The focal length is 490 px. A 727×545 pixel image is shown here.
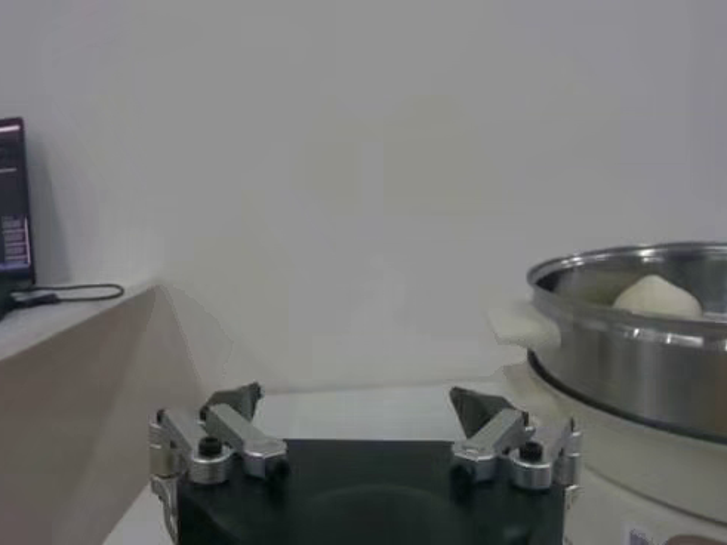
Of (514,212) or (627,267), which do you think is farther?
(514,212)

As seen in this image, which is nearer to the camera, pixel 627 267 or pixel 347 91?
pixel 627 267

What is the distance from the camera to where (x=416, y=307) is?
0.744m

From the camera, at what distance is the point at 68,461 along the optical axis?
0.830 metres

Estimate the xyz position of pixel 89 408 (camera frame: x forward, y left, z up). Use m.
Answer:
(0.808, 0.472, -0.233)

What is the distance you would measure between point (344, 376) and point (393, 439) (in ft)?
0.575

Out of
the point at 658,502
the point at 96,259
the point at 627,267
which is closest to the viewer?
the point at 658,502

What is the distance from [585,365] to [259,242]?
0.513 m

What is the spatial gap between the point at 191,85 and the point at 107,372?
1.598 feet

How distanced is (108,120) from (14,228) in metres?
0.218

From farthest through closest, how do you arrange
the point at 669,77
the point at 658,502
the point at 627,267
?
the point at 669,77, the point at 627,267, the point at 658,502

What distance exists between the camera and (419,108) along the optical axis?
2.294ft

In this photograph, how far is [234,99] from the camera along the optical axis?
2.330ft

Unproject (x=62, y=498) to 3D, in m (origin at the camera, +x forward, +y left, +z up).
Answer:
(0.845, 0.545, -0.409)

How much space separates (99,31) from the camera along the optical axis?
0.705 meters

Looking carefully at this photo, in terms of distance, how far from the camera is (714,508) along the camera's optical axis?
312 mm

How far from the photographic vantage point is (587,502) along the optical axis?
382 mm

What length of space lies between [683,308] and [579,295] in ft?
0.289

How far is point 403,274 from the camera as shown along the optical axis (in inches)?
29.03

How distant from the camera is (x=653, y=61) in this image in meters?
0.673

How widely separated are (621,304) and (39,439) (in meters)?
0.932

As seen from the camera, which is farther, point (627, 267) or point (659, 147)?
point (659, 147)

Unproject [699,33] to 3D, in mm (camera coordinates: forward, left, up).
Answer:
(663, -443, 316)
